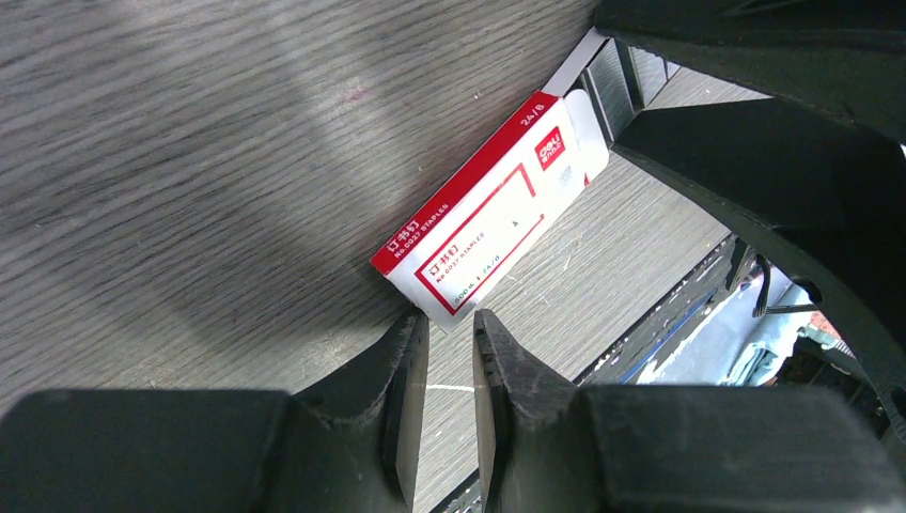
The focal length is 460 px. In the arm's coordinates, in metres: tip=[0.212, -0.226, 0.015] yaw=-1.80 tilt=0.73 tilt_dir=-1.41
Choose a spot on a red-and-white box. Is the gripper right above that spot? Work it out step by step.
Red-and-white box: pixel (454, 250)
Where the gripper would land: (445, 314)
Gap right in the picture ≈ -0.002 m
Gap up in the picture ≈ 0.029 m
Picture right, in the arm's axes = (cos(yaw), sin(yaw)) = (cos(-1.80), sin(-1.80)) = (-0.227, -0.974)
Picture up, in the arm's axes = (-sin(yaw), cos(yaw)) = (0.974, -0.227)
Move = gap right * picture right + gap up * picture up = -0.002 * (-0.227, -0.974) + 0.029 * (0.974, -0.227) = (0.029, -0.005) m
Goal = tip + move = (0.212, -0.226) + (0.029, -0.005) = (0.241, -0.231) m
Length of the move = sqrt(0.029^2 + (-0.005)^2) = 0.029 m
Lined up (within 0.02 m)? 0.029 >= 0.02, so no
